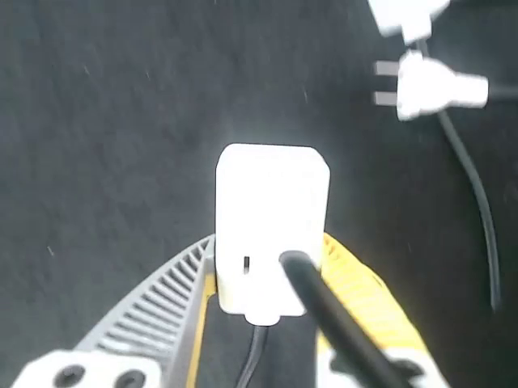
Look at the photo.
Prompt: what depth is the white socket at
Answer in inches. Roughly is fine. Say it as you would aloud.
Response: four inches

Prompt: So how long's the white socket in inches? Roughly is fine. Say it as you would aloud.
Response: two inches

